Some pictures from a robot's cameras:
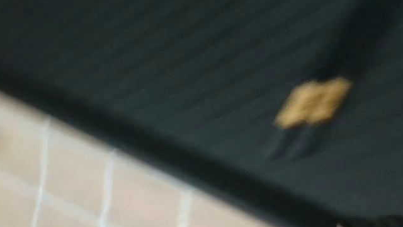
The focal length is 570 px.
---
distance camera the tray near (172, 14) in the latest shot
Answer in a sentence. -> It's roughly 29.5cm from the lens.
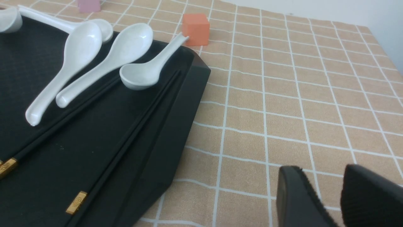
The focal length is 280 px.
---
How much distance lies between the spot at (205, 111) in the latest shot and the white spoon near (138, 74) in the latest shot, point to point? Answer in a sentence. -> It's about 9.6cm.
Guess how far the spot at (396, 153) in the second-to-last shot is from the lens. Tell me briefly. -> 23.8cm from the camera.
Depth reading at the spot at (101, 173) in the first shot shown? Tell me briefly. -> Looks like 32.4cm.
